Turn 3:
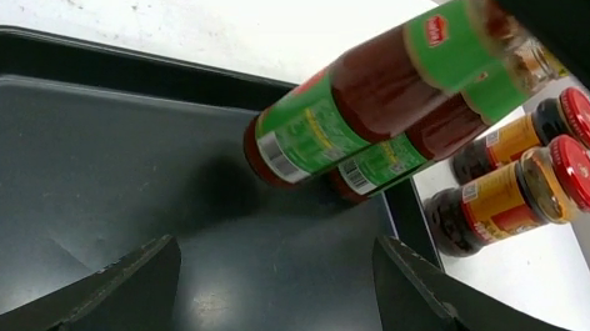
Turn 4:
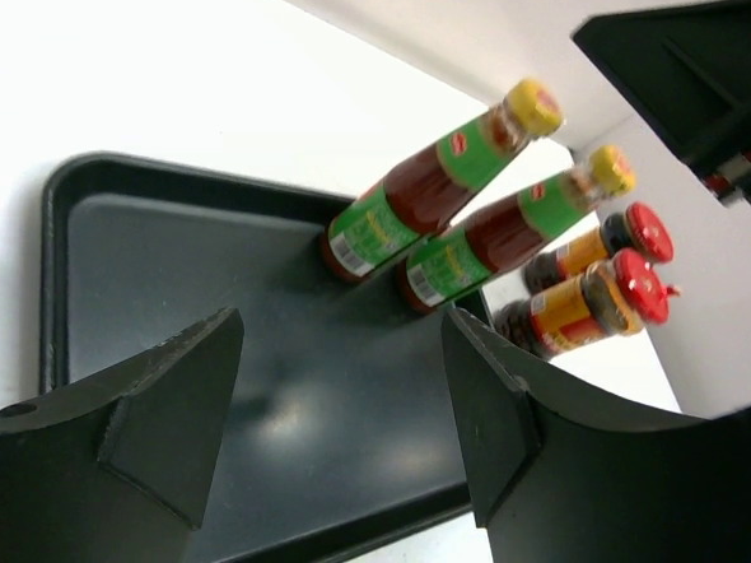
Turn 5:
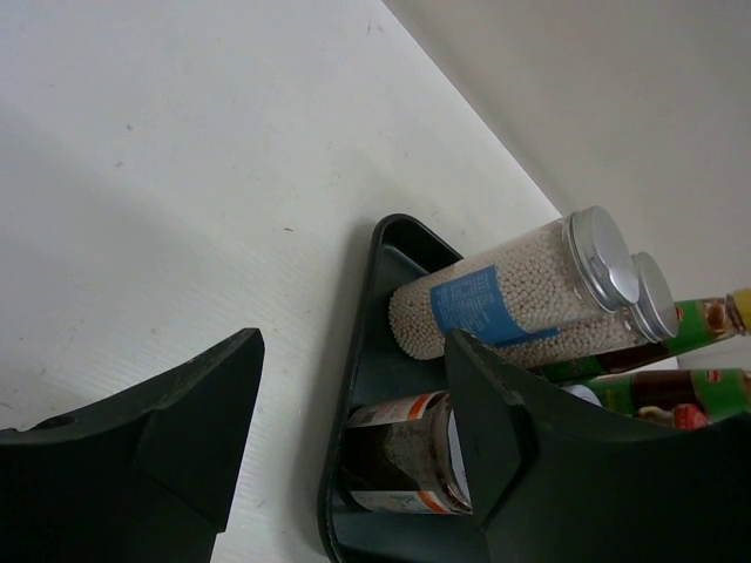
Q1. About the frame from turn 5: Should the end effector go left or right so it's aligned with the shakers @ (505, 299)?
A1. Should be right.

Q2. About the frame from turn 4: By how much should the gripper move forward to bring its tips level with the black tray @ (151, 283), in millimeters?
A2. Estimated 94 mm.

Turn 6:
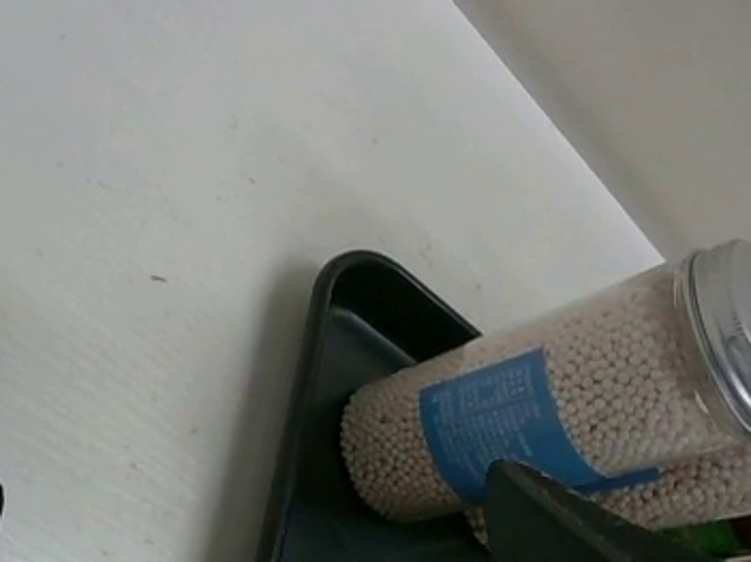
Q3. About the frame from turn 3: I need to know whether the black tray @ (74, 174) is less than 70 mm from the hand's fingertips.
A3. No.

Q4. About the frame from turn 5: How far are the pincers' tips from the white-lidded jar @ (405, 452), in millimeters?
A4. About 103 mm from the white-lidded jar @ (405, 452).

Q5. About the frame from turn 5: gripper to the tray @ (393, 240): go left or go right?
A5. The answer is right.

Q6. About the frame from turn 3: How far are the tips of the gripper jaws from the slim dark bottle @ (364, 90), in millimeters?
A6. My estimate: 119 mm.

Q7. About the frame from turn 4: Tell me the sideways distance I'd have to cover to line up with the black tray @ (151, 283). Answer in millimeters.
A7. 116 mm left, approximately.

